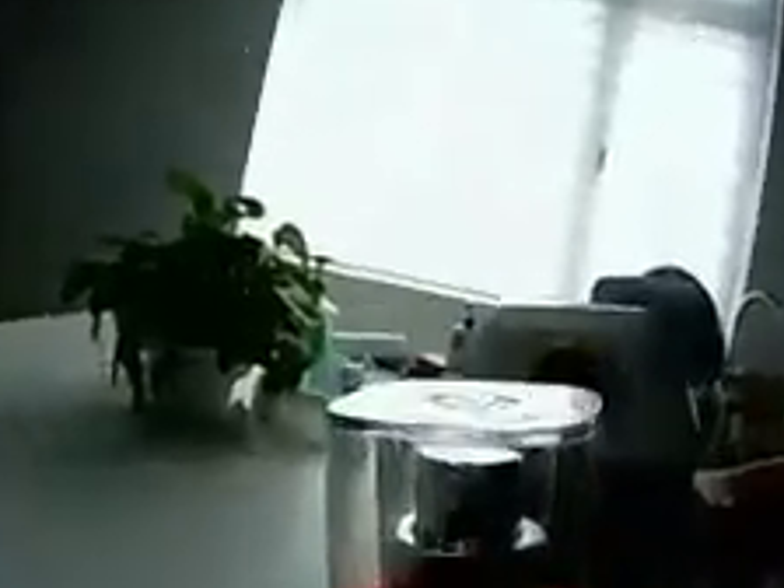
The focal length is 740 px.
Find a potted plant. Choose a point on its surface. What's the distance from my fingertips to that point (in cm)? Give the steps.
Where the fingertips would meet: at (417, 560), depth ≈ 12.4 cm
Potted plant: at (211, 302), depth ≈ 100.9 cm
Forward = object depth - fingertip depth = 100.9 - 12.4 = 88.5 cm
Right of the fingertips ≈ -30.7 cm
Down from the fingertips ≈ -1.2 cm
Distance = sqrt(forward^2 + right^2 + down^2) = sqrt(88.5^2 + (-30.7)^2 + (-1.2)^2) = 93.7 cm
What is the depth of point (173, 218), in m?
2.608
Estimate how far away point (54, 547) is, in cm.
58.9
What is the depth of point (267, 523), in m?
0.765
